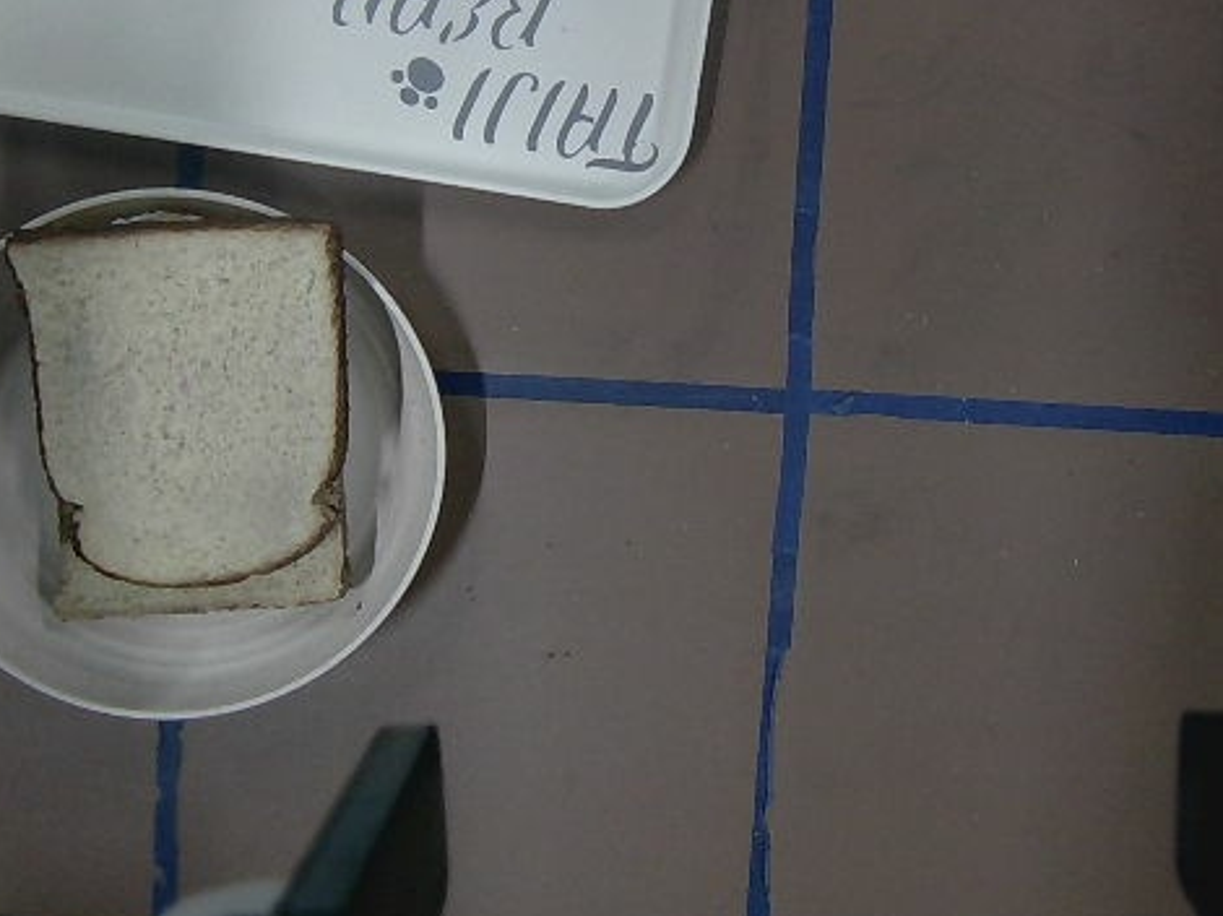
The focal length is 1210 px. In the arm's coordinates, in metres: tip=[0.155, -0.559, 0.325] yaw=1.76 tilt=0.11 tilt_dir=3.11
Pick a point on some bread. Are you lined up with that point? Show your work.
Bread: pixel (183, 336)
Going straight down, the gripper lands at: (728, 449)
Offset right in the image ≈ -0.194 m
Offset up in the image ≈ 0.051 m
Image right, in the arm's axes = (cos(yaw), sin(yaw)) = (cos(1.76), sin(1.76)) = (-0.188, 0.982)
Image up, in the arm's axes = (-sin(yaw), cos(yaw)) = (-0.982, -0.188)
Move = offset right * image right + offset up * image up = -0.194 * (-0.188, 0.982) + 0.051 * (-0.982, -0.188) = (-0.014, -0.200) m
Target = tip + move = (0.155, -0.559) + (-0.014, -0.200) = (0.141, -0.759) m
Distance to move = sqrt((-0.014)^2 + (-0.200)^2) = 0.200 m
Lined up (within 0.02 m)? 0.200 >= 0.02, so no
